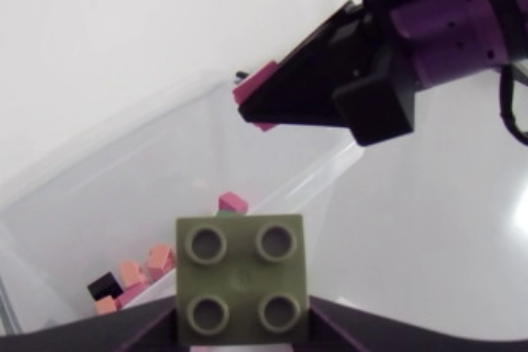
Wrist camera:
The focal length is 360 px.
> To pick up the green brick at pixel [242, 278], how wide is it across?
Roughly 2.9 centimeters.
